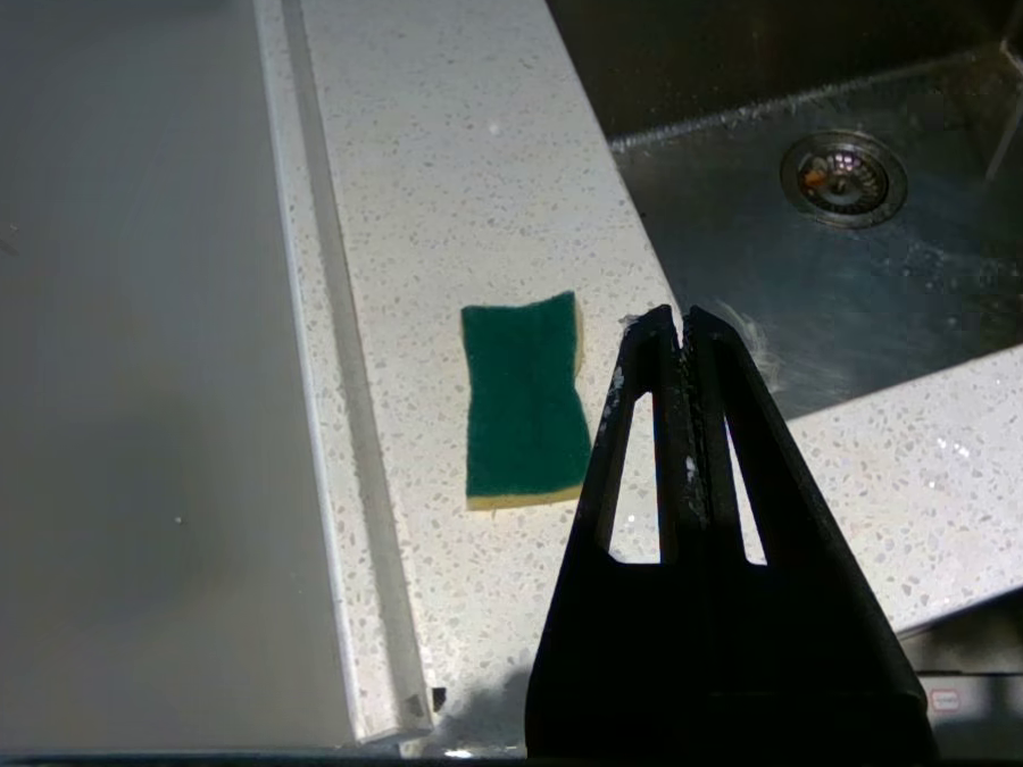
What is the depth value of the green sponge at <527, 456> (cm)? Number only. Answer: 32.4
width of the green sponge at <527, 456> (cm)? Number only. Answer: 5.1
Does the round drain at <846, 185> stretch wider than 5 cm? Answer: Yes.
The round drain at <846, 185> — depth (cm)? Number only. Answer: 70.2
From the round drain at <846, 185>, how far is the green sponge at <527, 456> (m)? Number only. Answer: 0.504
